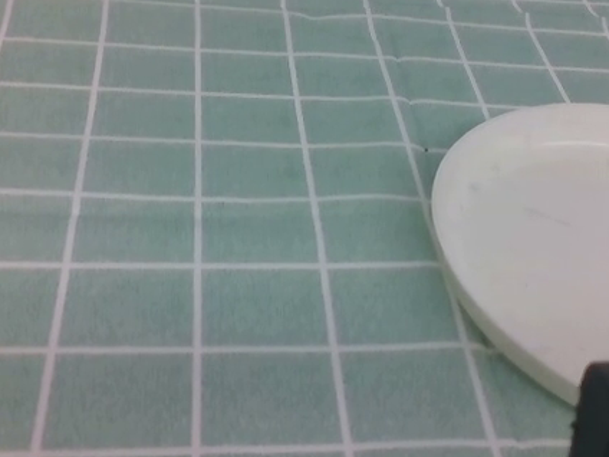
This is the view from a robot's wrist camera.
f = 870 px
Say the depth of pixel <549, 348>.
32.9 cm
distance from camera to pixel <227, 236>?
36.2 cm
How far apart are pixel <372, 246> and pixel <7, 253> in real space, point to point?
14.7 cm
What distance is pixel <277, 84> from the camera at?
45.5 cm
checking depth order, pixel <343, 407> or pixel <566, 265> nearer the camera?
pixel <343, 407>
Range to pixel <372, 246>?
36.6 cm
What's the z-distance of pixel <7, 253> from the camera?
34.3 cm
How long would a straight line from pixel <343, 407> to pixel <277, 84> be?
20.7 cm
